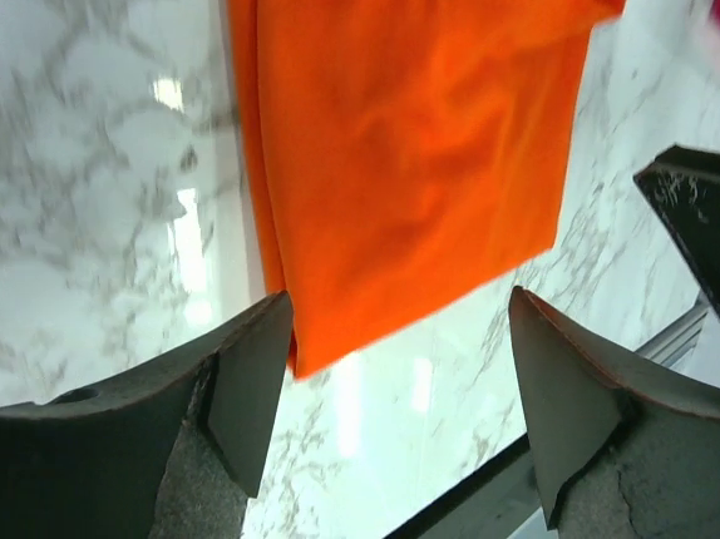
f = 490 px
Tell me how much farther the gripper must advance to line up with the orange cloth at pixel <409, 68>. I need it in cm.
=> Roughly 8.2 cm ahead of the tips.
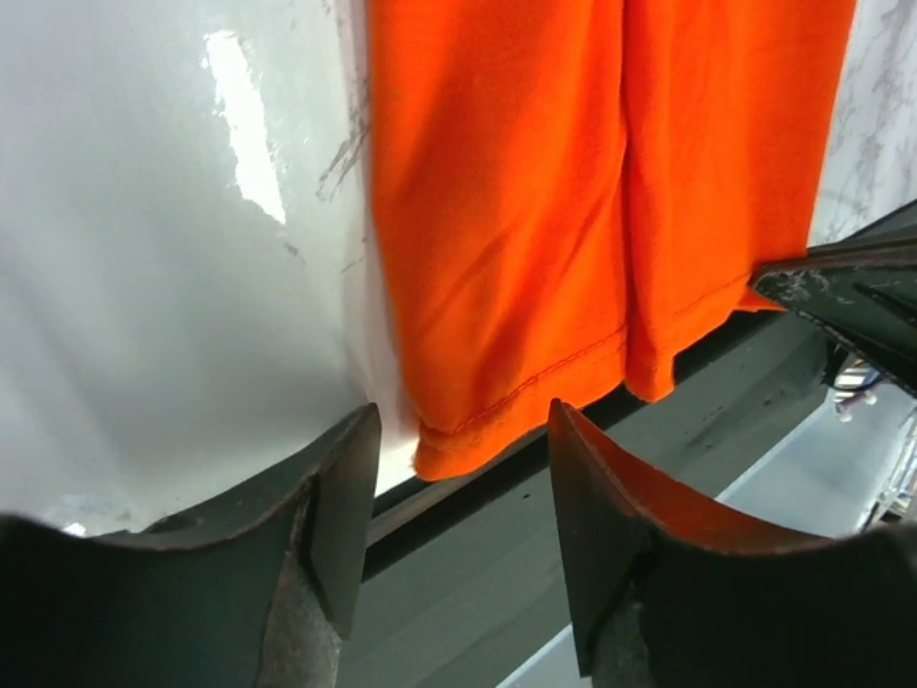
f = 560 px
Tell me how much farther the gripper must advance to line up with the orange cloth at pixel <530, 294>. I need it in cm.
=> Roughly 3.2 cm ahead of the tips.
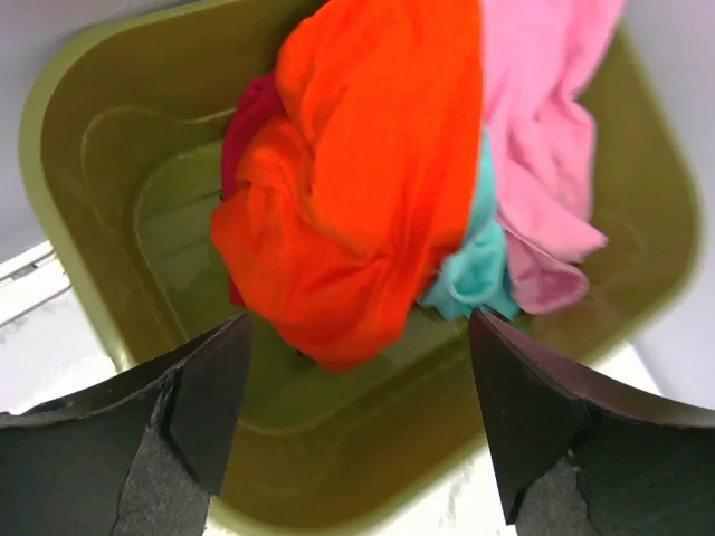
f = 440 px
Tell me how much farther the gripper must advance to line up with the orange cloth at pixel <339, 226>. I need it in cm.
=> Roughly 11.2 cm ahead of the tips.
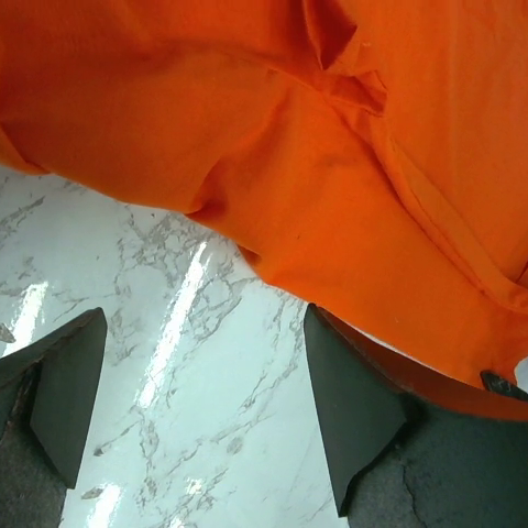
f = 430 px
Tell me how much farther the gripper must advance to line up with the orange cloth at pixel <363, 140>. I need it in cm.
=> Roughly 13.5 cm ahead of the tips.
